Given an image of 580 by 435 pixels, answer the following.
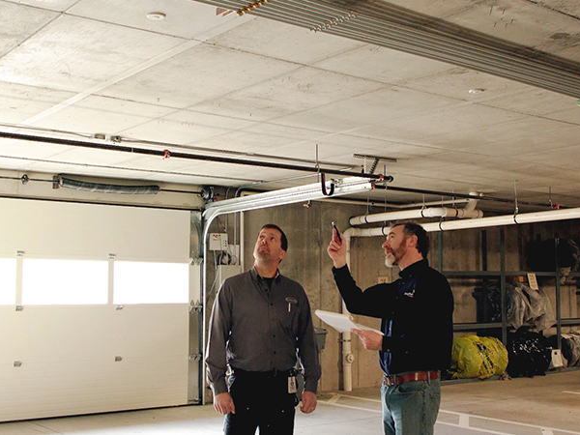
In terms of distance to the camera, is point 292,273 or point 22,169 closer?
point 22,169

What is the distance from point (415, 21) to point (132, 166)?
4.76 meters

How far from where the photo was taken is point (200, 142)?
21.1ft

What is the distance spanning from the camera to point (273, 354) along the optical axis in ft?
11.7

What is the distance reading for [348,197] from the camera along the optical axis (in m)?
10.4

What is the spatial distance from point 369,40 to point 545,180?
244 inches

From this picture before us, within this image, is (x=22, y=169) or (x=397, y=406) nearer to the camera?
(x=397, y=406)

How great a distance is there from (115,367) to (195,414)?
1.08m

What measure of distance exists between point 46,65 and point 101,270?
4.54m

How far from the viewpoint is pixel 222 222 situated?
365 inches

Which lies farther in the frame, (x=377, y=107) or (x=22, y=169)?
(x=22, y=169)

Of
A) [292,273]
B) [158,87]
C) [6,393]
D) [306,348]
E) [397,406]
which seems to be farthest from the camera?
[292,273]

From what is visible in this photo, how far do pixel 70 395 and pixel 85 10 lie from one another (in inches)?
224

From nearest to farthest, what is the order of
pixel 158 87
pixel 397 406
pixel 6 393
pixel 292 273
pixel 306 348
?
pixel 397 406, pixel 306 348, pixel 158 87, pixel 6 393, pixel 292 273

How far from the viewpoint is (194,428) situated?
7.30m

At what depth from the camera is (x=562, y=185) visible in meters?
9.29

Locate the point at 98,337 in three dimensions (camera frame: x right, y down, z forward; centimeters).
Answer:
(-221, 139, 818)

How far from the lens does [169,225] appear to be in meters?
8.87

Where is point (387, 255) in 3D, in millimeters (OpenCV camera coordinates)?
(494, 194, 3606)

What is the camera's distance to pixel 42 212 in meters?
7.91

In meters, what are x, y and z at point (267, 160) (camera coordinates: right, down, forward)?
(-0.24, -0.59, 7.38)

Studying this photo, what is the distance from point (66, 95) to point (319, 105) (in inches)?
68.7

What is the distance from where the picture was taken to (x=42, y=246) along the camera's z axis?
25.9ft
